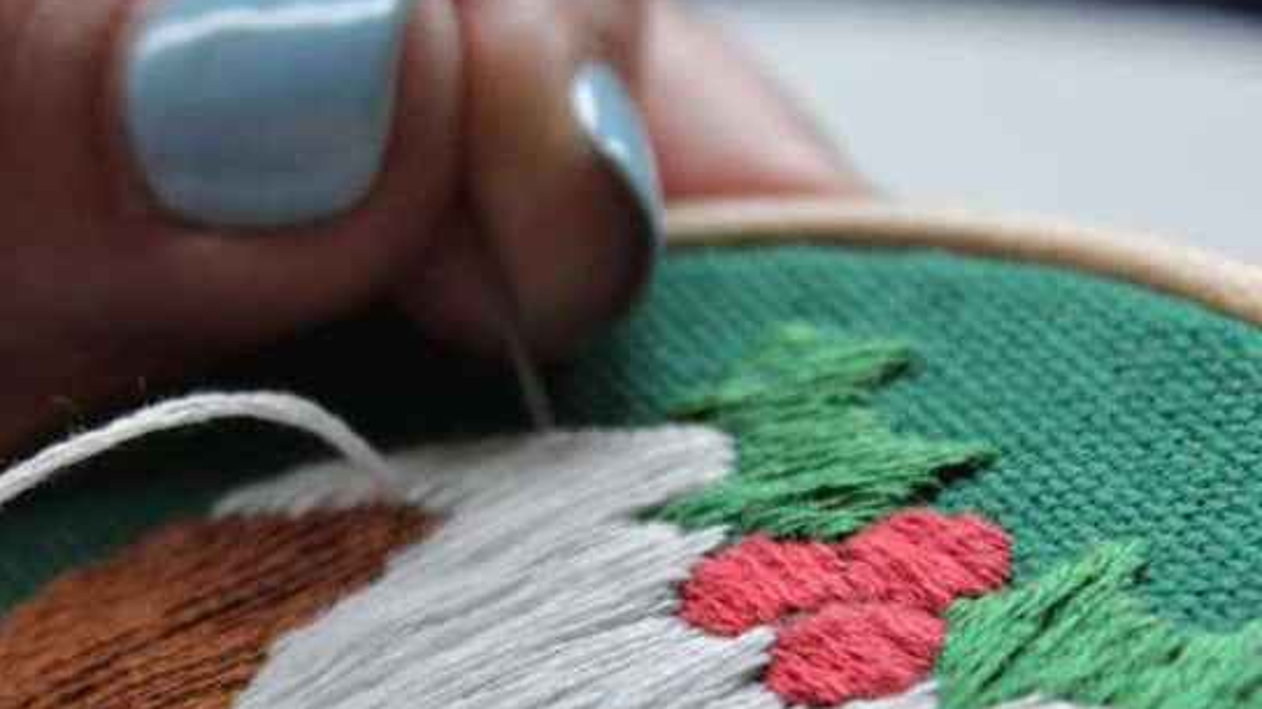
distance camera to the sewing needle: 17.4 cm.
